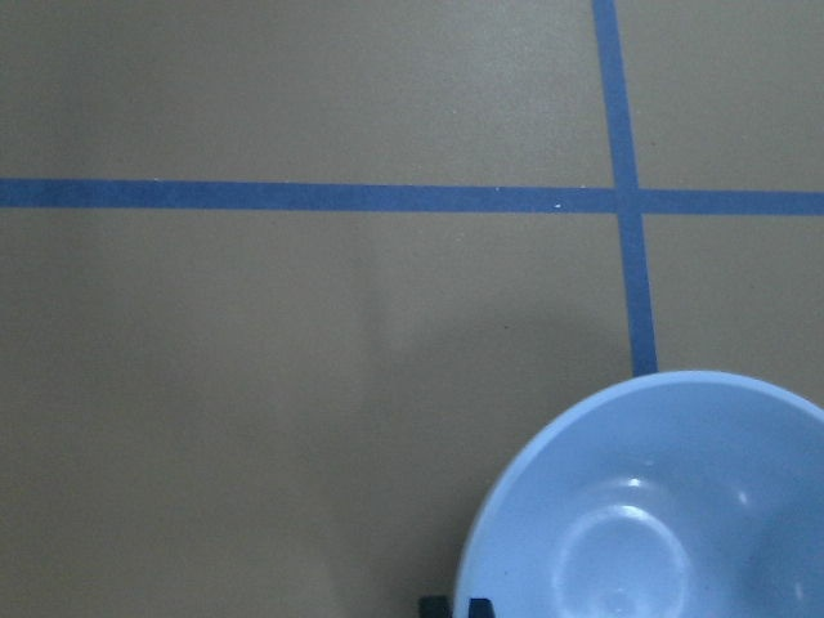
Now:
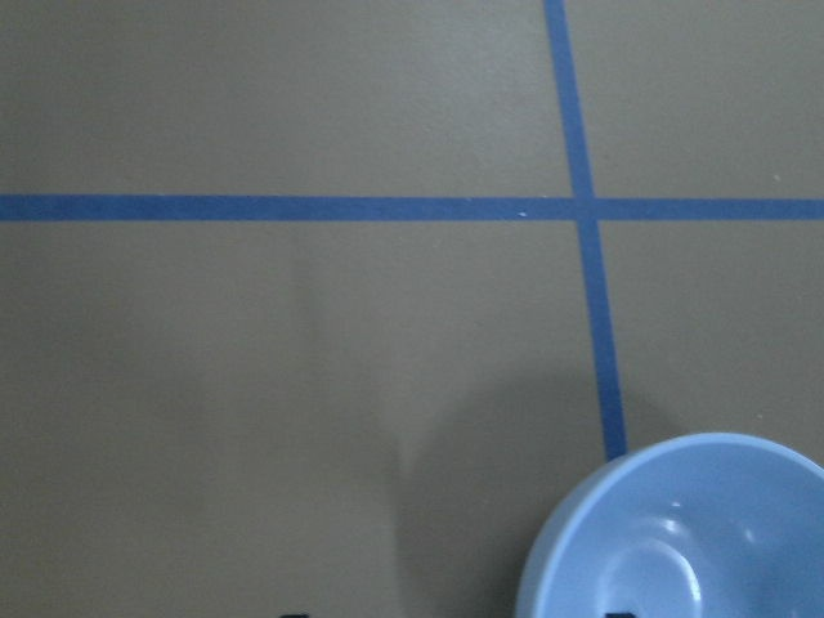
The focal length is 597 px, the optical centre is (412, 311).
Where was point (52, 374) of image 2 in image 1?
out of view
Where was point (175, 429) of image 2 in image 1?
[74, 408]
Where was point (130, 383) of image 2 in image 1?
[23, 351]
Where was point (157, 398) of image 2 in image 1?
[54, 370]
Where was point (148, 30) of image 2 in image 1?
out of view
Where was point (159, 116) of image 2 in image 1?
[74, 43]
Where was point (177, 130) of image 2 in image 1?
[94, 60]
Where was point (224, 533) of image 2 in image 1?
[128, 535]
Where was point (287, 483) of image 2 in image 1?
[207, 476]
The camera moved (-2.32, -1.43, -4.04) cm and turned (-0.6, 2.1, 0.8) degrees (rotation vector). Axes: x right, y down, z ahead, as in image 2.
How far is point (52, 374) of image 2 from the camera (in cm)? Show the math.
Same point in image 1: out of view, so can't triangulate
Depth ~ 21.7 cm
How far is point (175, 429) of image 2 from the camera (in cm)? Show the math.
Same point in image 1: (74, 408)
Lens distortion: small
With the camera's turn undone = (74, 408) rotated by (0.6, -2.1, -0.8) degrees = (46, 409)
Parallax in x = 46 - 175 = -129 px
Pixels from centre = 46 - 412 = -366 px
Depth = (focal length * move right - pixels from centre * move ahead) / parallax = (597 * (-2.32) - (-366) * (-4.04)) / (-129) = (-1385.04 - 1478.64) / (-129) = -2863.68 / (-129) = 22.2 cm
